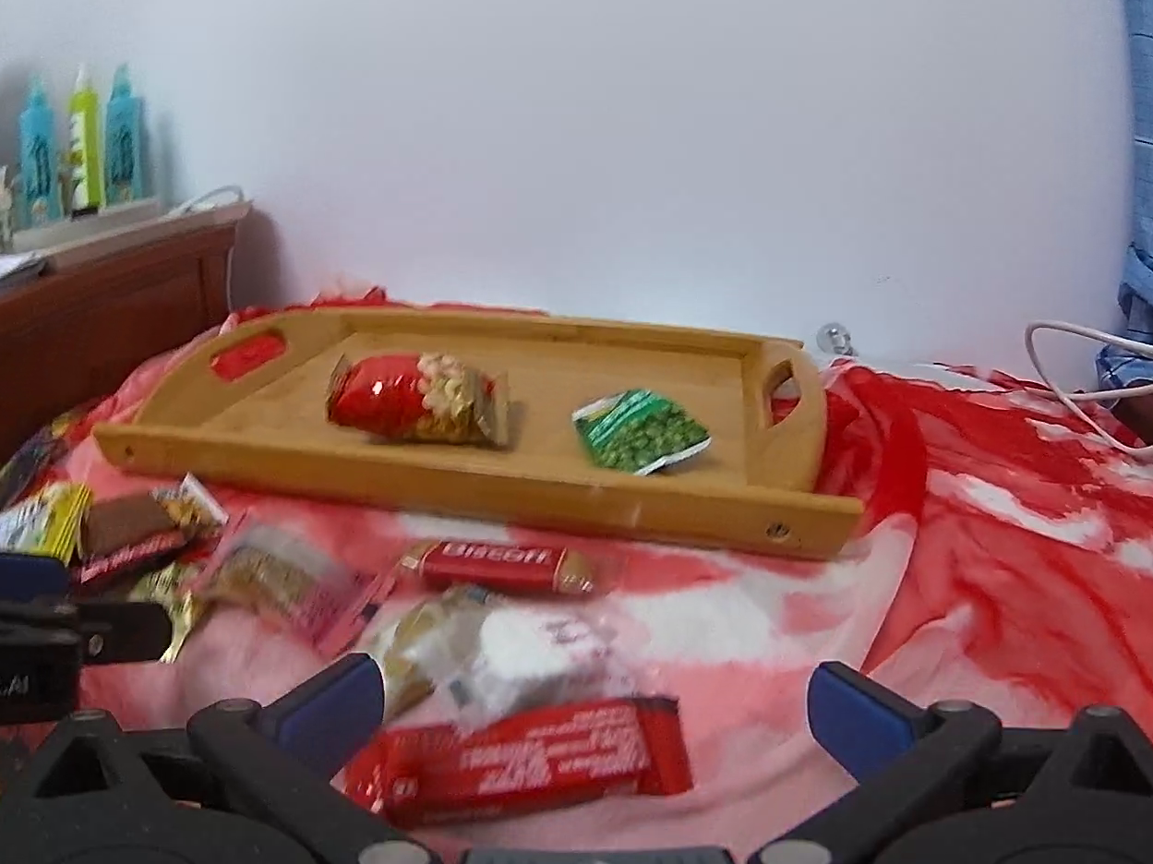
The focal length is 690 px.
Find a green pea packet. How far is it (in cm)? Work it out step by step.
Position in the image: (633, 430)
Edges: (588, 450), (687, 413)
Size in pixels = sqrt((687 - 588)^2 + (450 - 413)^2) = 106 px
Physical size: about 4.6 cm
Distance from the camera = focal length * physical size / size in pixels = 690 * 4.6 / 106 = 29.9 cm
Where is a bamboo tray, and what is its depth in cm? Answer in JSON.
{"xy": [172, 435], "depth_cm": 28.3}
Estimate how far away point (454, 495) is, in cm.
26.8
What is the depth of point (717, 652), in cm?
21.2
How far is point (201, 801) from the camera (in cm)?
7.2
